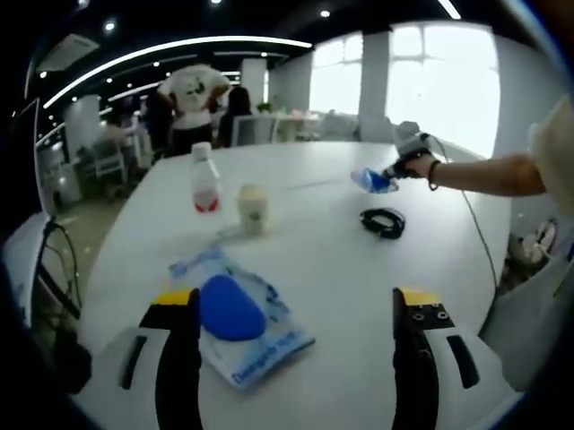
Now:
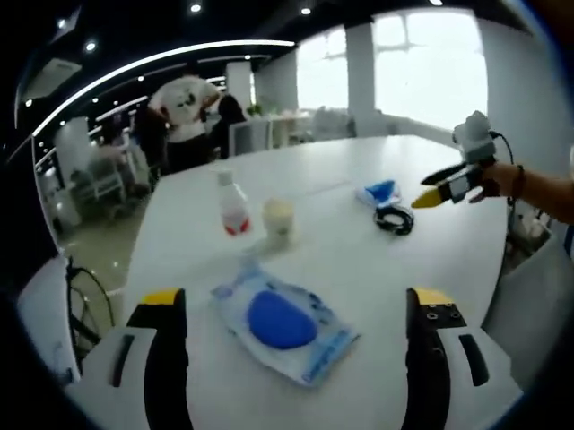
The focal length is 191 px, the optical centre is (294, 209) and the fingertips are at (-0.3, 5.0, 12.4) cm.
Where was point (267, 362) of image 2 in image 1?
[203, 351]
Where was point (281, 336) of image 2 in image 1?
[225, 326]
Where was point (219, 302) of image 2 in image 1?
[173, 278]
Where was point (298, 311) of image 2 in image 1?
[250, 302]
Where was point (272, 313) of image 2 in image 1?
[223, 299]
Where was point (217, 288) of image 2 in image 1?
[175, 265]
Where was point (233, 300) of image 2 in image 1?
[187, 279]
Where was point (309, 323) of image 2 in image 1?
[260, 317]
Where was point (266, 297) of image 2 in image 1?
[222, 282]
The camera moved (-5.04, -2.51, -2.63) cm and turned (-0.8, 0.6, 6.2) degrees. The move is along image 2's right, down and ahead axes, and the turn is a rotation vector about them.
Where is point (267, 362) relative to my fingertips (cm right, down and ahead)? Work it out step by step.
Same point in image 1: (203, 351)
Lens distortion: too large to triangulate
Depth ≈ 17.5 cm
Right of the camera ≈ -3.3 cm
Down from the camera ≈ 18.6 cm
From the fingertips = (right, down, depth) - fingertips = (-3.3, 18.6, 17.5) - (-0.3, 5.0, 12.4) = (-3.0, 13.6, 5.1) cm
Between the fingers? no
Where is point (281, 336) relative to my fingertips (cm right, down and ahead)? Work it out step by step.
Same point in image 1: (225, 326)
Lens distortion: too large to triangulate
Depth ≈ 20.6 cm
Right of the camera ≈ -1.7 cm
Down from the camera ≈ 16.3 cm
From the fingertips = (right, down, depth) - fingertips = (-1.7, 16.3, 20.6) - (-0.3, 5.0, 12.4) = (-1.4, 11.3, 8.2) cm
Between the fingers? no
